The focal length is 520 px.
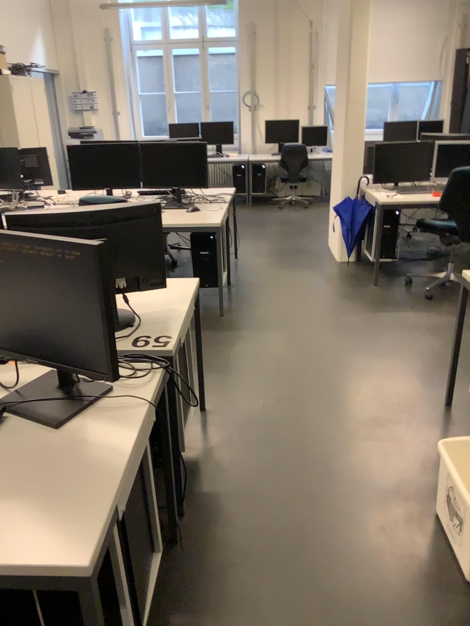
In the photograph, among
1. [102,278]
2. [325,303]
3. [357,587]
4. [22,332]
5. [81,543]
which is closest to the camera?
[81,543]

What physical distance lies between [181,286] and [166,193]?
2.11m

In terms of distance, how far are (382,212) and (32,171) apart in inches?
120

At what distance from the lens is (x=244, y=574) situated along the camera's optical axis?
177cm

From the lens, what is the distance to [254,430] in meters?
2.57

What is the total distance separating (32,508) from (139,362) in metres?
0.68

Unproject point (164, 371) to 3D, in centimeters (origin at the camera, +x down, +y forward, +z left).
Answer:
(22, 177, 24)

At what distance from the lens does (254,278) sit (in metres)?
4.81

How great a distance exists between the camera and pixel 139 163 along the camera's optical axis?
4.22 meters

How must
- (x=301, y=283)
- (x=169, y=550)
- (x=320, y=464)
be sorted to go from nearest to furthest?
(x=169, y=550) < (x=320, y=464) < (x=301, y=283)

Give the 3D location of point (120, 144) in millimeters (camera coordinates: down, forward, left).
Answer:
(-1324, 4238, 932)

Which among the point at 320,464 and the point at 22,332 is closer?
the point at 22,332

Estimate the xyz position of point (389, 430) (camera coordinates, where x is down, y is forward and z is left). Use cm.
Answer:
(60, 252, -75)

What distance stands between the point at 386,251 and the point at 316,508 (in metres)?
3.16

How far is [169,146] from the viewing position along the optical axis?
166 inches

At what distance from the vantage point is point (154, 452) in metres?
1.76

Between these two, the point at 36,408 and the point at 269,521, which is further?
the point at 269,521

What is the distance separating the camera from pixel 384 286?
4539 mm

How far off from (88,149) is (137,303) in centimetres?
253

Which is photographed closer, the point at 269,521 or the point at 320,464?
the point at 269,521

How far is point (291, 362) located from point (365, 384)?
49 cm

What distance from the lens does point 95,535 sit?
101 centimetres

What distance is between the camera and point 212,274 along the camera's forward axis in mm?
4125
